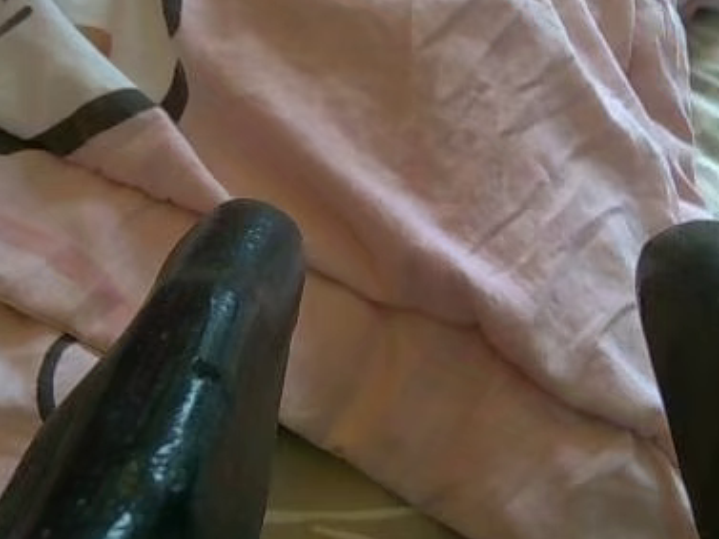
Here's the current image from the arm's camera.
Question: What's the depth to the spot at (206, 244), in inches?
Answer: 3.5 inches

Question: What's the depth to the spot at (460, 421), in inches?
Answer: 9.2 inches

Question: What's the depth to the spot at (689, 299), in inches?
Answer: 3.4 inches

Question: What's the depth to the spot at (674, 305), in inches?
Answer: 3.6 inches

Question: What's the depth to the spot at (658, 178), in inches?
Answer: 10.9 inches

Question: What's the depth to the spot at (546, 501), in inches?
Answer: 9.0 inches

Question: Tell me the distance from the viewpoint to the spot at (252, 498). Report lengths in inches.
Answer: 3.1 inches

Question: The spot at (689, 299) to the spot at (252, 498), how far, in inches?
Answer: 2.1 inches

